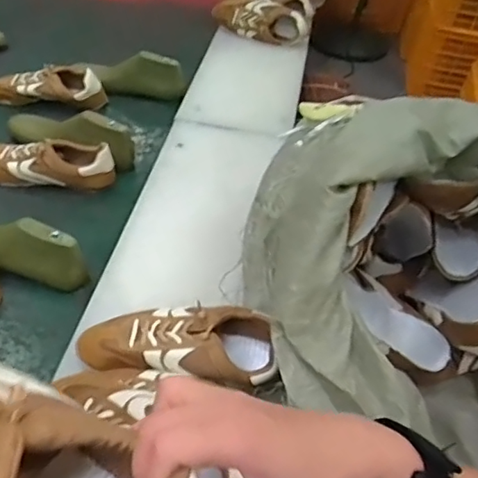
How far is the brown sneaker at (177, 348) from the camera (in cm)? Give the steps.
Edge pixels: (76, 342), (279, 370)
Real size across the view: about 25.7 cm
Size in the image = sqrt((279 - 76)^2 + (370 - 342)^2) = 205 px
Focal length: about 550 px
Depth = focal length * real size / size in the image = 550 * 25.7 / 205 = 69.0 cm
